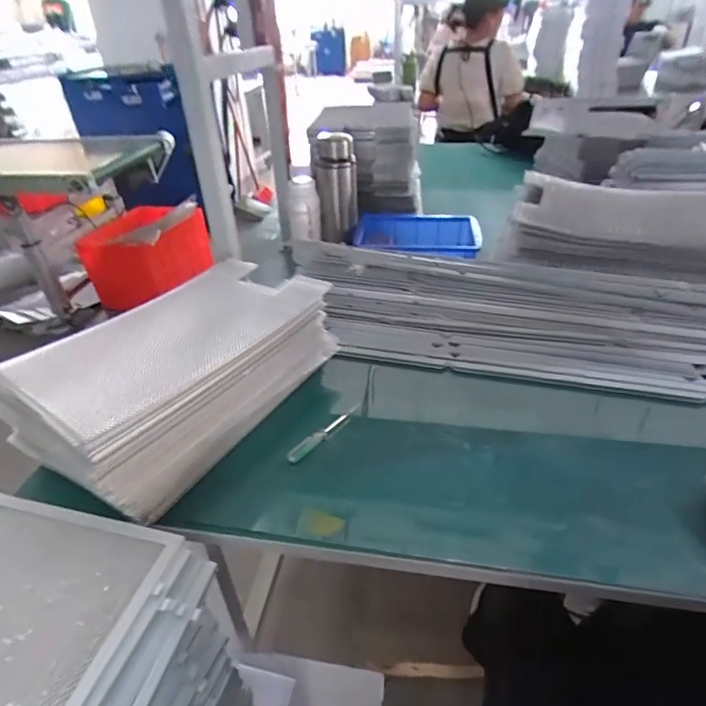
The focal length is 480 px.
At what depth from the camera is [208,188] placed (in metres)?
0.748

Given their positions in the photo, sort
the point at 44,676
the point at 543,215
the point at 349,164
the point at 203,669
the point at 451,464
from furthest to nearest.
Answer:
the point at 349,164 → the point at 543,215 → the point at 451,464 → the point at 203,669 → the point at 44,676

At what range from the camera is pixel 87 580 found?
409 mm

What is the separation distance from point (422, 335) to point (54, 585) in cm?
54.3

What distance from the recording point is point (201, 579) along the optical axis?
1.474 ft

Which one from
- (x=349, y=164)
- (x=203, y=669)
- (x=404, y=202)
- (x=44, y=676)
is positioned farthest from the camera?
(x=404, y=202)

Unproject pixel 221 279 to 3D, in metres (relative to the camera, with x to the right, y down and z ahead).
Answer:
(-0.201, -0.113, 0.727)

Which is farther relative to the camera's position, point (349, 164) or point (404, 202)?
point (404, 202)

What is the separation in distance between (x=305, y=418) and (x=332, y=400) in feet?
0.173

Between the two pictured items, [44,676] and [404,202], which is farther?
[404,202]

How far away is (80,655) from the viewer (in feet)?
1.186

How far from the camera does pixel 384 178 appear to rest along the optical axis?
1213 mm

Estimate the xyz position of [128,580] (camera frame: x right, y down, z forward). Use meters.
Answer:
(-0.193, 0.195, 0.409)

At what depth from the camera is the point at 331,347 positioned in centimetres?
73.0

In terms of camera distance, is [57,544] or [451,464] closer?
[57,544]

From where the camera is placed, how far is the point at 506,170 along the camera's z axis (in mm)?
1660

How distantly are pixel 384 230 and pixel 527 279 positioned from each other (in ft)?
1.193

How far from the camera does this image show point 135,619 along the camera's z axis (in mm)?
385

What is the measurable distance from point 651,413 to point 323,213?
28.08 inches

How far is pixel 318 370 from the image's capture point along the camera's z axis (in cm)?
73.6

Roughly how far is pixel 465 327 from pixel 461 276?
0.391ft

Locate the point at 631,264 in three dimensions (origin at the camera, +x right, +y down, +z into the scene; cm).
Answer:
(44.2, -14.0, 75.5)

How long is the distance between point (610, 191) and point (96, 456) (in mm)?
936
